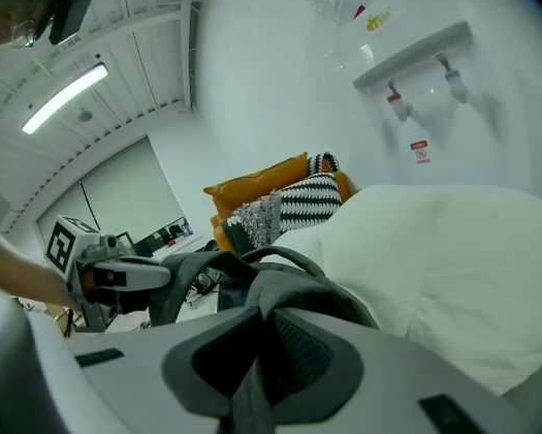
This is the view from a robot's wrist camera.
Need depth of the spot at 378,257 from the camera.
8.4 inches
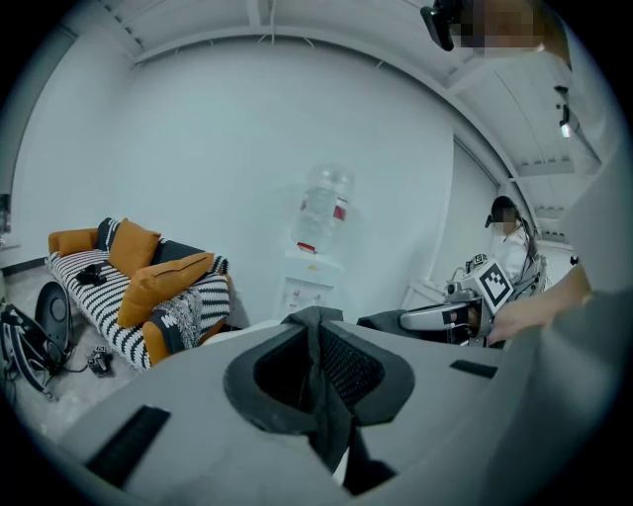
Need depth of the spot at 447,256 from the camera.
46.7 inches
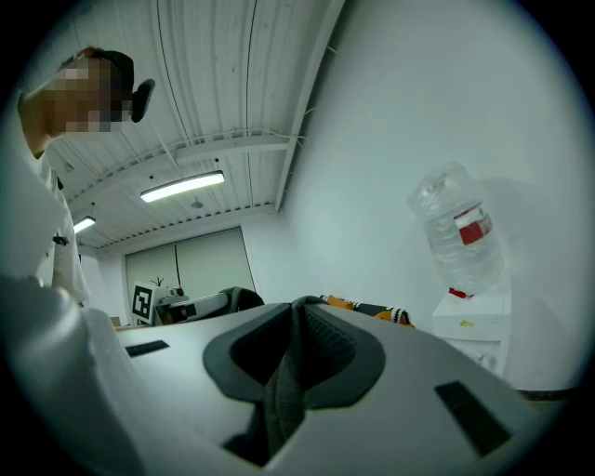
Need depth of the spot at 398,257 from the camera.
33.2 inches
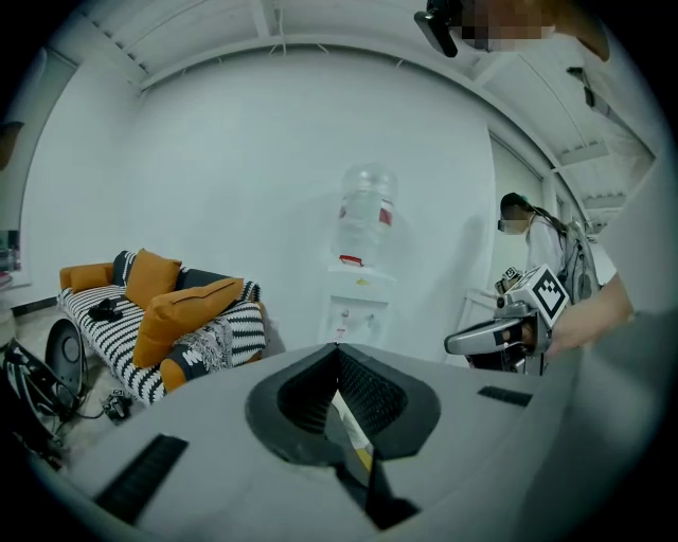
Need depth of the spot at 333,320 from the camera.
26.3 inches
